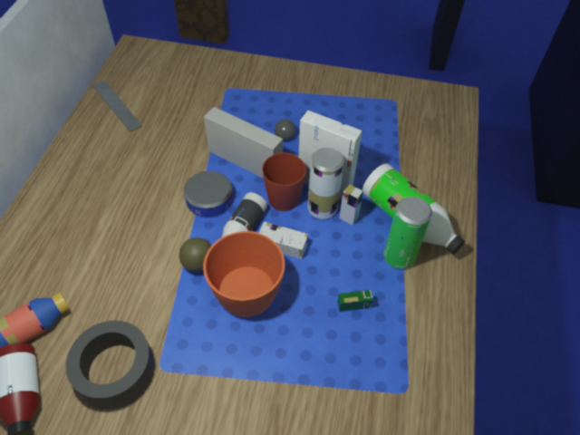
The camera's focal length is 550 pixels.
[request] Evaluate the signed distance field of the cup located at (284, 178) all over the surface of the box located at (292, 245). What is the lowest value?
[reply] 1.8 inches
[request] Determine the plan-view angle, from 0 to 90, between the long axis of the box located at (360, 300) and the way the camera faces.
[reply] 81°
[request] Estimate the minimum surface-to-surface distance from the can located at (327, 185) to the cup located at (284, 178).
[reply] 0.4 inches
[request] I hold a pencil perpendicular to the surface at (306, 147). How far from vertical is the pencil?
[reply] 90°
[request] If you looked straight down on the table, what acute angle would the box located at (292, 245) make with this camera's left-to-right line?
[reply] 18°
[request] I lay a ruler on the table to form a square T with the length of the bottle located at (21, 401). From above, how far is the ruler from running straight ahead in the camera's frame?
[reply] 70°
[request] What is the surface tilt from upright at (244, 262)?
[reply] 15°
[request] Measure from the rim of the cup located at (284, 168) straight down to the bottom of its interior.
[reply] 3.2 inches
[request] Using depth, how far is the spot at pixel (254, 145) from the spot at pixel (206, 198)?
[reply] 5.0 inches
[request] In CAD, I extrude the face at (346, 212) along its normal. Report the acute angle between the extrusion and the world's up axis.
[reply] 90°
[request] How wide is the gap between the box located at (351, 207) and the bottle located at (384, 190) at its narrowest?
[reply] 1.2 inches
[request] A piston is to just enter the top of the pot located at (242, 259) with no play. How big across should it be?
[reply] 4.5 inches
